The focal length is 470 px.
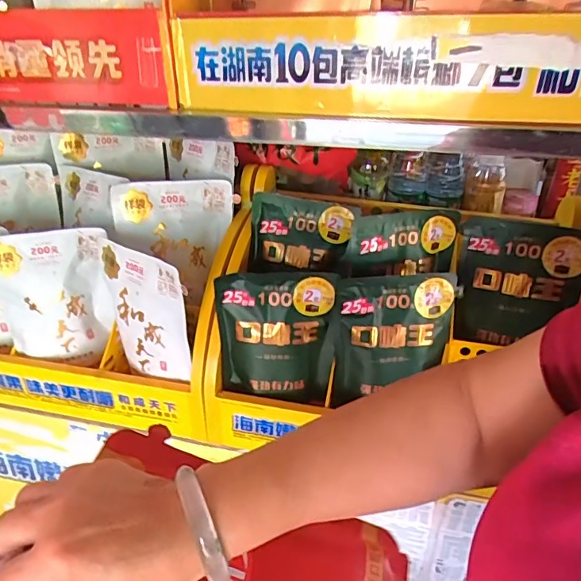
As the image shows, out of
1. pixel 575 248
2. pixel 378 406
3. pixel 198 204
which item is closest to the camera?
pixel 378 406

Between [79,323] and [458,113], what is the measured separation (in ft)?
1.981

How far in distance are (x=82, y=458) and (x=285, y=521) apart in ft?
2.110

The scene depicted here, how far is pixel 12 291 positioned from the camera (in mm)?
694

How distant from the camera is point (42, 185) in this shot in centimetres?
80.8

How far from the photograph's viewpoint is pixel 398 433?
298 millimetres

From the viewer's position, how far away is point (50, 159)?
84.2 cm

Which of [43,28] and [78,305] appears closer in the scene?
[43,28]

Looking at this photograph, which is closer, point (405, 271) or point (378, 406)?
point (378, 406)

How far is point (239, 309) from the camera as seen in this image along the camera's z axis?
2.003ft

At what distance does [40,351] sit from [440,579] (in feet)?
2.355

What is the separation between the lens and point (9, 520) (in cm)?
26.9

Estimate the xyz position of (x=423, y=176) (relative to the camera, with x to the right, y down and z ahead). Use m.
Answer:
(0.227, -0.195, 0.810)

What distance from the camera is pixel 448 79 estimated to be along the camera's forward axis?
42.1cm

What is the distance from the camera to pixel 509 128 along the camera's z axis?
43.1 centimetres

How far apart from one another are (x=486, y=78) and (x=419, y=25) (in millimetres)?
75

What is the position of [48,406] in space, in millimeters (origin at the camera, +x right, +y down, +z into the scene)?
(-386, 185, 754)

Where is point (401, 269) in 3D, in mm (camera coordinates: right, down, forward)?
(156, -30, 666)

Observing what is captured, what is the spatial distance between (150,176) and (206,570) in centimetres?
70.3

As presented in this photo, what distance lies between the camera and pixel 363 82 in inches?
17.26

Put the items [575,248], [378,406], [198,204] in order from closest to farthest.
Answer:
1. [378,406]
2. [575,248]
3. [198,204]

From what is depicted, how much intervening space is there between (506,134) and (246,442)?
509 millimetres
